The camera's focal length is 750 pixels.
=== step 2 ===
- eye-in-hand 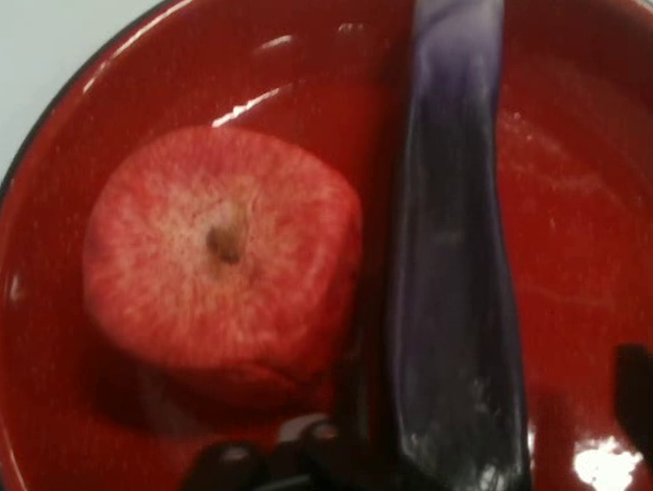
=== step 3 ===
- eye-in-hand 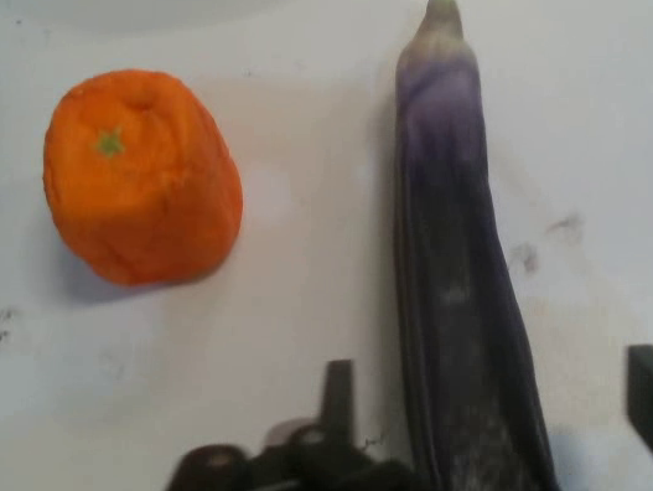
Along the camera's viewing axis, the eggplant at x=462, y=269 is 23.5 cm out.
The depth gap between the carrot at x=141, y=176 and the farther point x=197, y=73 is 7.3 cm.
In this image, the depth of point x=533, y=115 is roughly 27.9 cm.
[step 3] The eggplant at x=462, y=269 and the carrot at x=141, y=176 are 10.2 cm apart.
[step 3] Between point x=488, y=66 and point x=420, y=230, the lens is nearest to point x=420, y=230.
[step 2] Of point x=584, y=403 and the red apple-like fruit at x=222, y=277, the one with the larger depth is point x=584, y=403.
